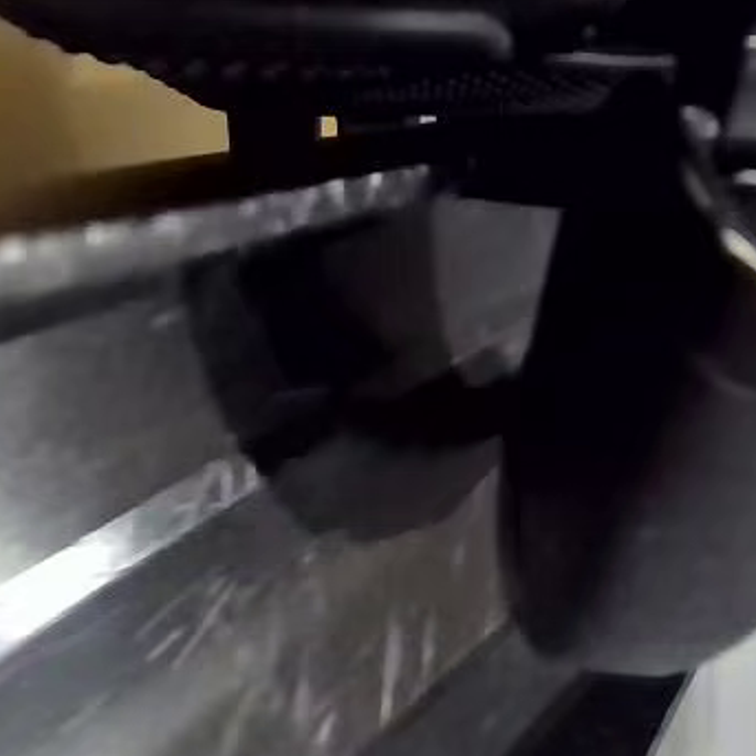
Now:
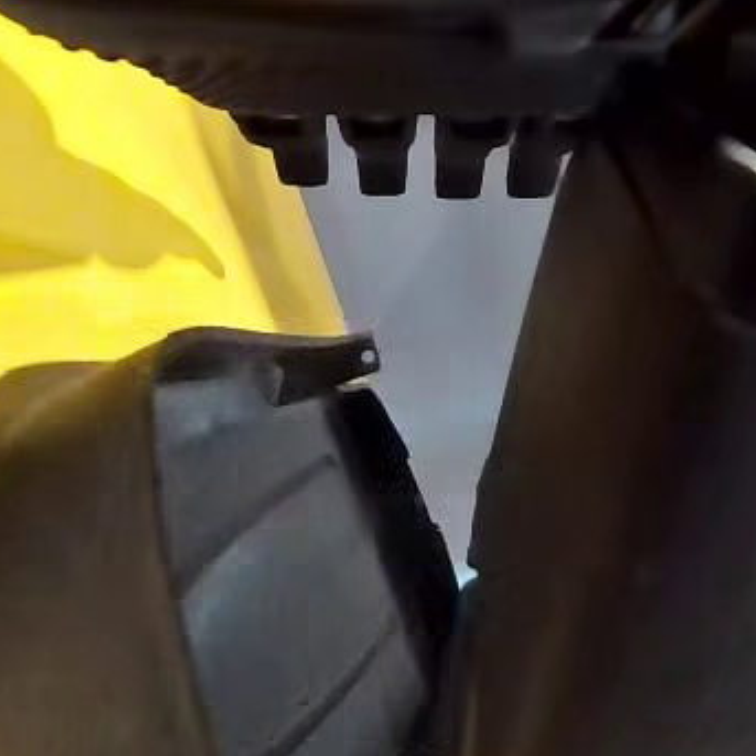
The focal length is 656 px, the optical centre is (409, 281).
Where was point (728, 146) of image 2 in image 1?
on the gripper
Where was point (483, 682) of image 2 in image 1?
on the gripper
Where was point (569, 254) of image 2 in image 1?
on the gripper
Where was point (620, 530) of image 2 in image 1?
on the gripper
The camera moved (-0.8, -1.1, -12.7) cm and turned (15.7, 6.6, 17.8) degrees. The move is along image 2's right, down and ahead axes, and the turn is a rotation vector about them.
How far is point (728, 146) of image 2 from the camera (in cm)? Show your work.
In image 1: it moves with the camera, so can't triangulate
Depth ≈ 4.7 cm
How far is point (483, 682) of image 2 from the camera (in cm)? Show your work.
In image 1: it moves with the camera, so can't triangulate
Depth ≈ 7.4 cm
